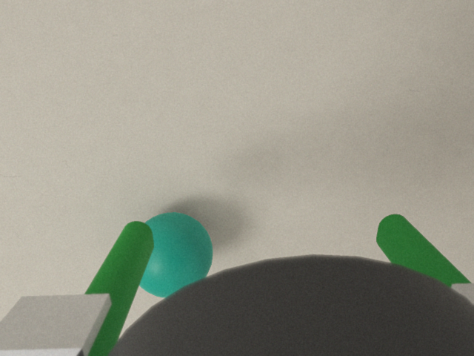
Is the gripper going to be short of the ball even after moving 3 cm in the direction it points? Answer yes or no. No
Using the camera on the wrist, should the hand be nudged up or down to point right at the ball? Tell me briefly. Down, in the image.
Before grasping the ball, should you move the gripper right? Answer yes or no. No
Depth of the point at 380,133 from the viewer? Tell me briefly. Depth: 17.0 cm.
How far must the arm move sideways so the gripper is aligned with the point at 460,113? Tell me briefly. Roughly 11.9 cm to the right.
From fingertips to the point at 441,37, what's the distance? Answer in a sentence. I'd put it at 13.3 cm.
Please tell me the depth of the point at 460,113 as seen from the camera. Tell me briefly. 17.7 cm, roughly.
